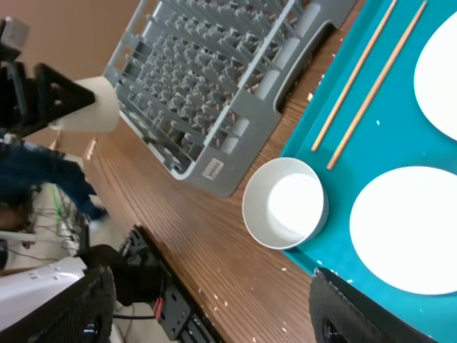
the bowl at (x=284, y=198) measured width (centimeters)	12
